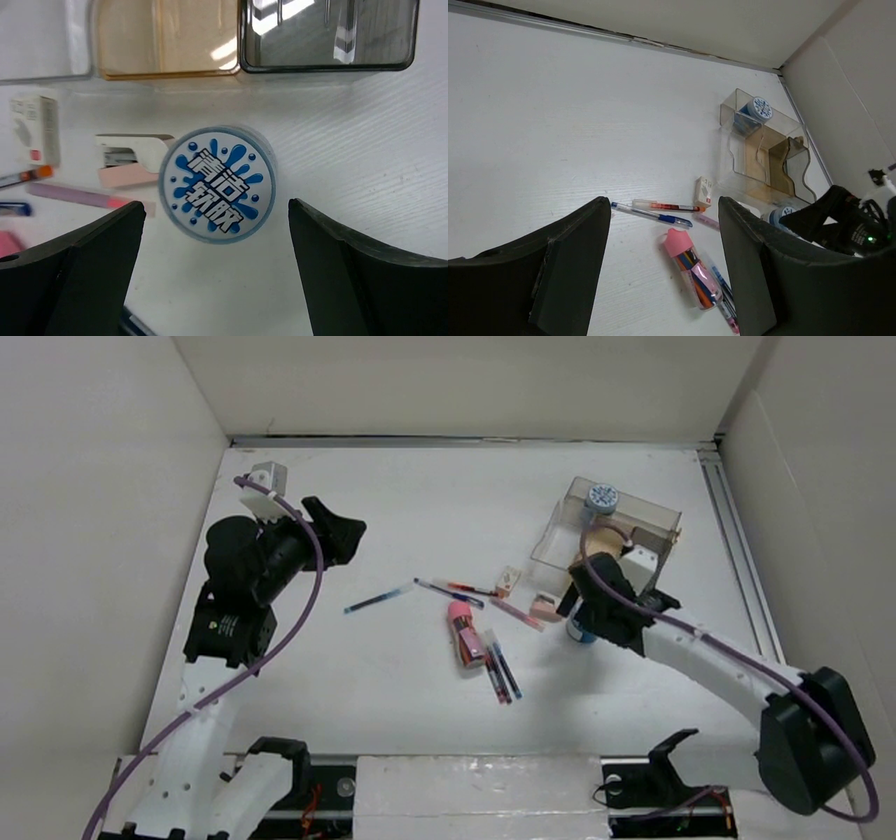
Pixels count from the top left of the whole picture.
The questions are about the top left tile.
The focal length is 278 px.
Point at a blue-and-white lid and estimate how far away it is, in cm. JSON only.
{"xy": [217, 183], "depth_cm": 14.7}
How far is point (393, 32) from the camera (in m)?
0.132
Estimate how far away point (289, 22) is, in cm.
18.8
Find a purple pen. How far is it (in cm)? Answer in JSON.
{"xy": [77, 195], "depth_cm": 23.6}
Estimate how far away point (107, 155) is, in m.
0.209
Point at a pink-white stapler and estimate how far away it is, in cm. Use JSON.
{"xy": [133, 159], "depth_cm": 20.2}
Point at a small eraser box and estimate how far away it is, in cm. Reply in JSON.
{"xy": [31, 126], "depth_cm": 22.1}
